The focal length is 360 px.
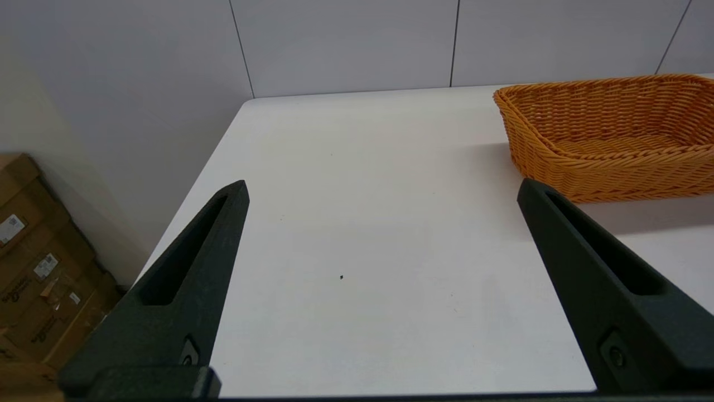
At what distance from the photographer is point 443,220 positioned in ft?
1.392

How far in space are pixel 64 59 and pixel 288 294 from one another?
0.625 meters

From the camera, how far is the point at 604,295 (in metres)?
0.081

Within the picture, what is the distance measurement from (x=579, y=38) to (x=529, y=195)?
0.702 meters

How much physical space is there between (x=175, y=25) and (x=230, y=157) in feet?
0.872

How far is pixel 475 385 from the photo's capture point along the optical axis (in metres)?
0.281

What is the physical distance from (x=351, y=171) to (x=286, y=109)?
22.8 cm

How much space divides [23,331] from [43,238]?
20.4 cm

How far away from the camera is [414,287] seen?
13.92 inches

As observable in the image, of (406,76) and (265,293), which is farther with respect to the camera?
(406,76)

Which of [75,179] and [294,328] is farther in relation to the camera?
[75,179]

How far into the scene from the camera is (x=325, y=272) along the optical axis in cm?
37.0

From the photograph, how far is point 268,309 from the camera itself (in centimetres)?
34.0

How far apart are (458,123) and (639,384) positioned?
0.562 meters

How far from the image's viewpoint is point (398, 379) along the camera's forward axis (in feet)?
0.939

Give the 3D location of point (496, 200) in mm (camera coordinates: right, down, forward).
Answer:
(167, -7, 448)

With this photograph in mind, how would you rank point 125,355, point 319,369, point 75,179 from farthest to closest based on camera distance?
point 75,179 → point 319,369 → point 125,355

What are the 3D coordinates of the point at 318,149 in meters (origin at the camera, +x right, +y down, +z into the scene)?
(-0.067, -0.085, 0.545)

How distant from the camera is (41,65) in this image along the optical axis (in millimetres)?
628

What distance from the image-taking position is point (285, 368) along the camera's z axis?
0.972 ft

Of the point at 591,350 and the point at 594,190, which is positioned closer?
the point at 591,350

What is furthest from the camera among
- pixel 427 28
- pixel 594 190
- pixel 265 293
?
pixel 427 28

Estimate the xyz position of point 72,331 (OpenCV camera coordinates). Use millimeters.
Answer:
(-739, 319, 907)
